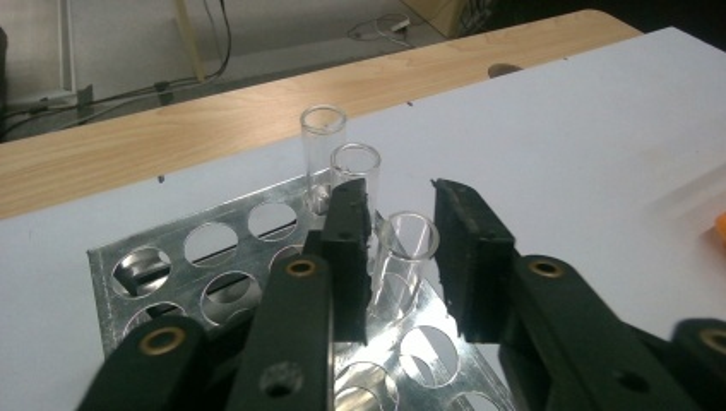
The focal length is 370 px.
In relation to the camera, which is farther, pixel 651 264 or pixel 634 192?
pixel 634 192

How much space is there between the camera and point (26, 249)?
0.676 feet

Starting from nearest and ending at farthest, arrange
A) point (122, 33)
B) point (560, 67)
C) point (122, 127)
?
point (122, 127) → point (560, 67) → point (122, 33)

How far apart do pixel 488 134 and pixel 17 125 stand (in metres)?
1.571

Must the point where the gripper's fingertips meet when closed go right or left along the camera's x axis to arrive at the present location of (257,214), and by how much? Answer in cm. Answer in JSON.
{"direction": "left", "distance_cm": 5.0}

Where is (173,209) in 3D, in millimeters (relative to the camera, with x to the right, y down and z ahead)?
(-116, 3, 228)

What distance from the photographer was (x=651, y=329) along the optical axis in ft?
0.677

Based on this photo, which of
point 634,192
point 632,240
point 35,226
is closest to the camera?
point 35,226

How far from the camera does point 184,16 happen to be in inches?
52.15

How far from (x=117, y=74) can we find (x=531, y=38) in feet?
5.136

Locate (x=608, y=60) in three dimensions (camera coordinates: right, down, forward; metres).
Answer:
(0.263, -0.155, 0.394)

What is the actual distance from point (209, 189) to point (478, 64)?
31.4 centimetres

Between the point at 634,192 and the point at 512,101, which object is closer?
the point at 634,192

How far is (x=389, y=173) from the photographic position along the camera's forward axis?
263 millimetres

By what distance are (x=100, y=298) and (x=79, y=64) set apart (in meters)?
1.807

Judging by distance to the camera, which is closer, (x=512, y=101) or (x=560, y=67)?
(x=512, y=101)

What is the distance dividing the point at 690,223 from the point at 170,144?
1.278 feet

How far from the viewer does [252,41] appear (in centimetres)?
167.3

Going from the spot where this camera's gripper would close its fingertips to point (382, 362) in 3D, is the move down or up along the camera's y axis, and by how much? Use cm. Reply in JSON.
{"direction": "down", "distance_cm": 3.4}

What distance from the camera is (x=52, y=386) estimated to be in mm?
167

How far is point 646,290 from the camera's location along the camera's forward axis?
0.729 feet

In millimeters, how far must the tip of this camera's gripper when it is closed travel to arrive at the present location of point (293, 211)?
47

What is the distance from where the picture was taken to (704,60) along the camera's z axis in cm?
40.7

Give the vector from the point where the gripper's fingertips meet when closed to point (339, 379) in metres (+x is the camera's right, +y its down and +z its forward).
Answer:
(-0.015, 0.036, -0.020)

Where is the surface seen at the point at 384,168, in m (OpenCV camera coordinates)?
(0.015, -0.026, 0.266)

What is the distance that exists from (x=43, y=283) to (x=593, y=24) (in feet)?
2.064

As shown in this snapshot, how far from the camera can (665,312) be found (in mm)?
214
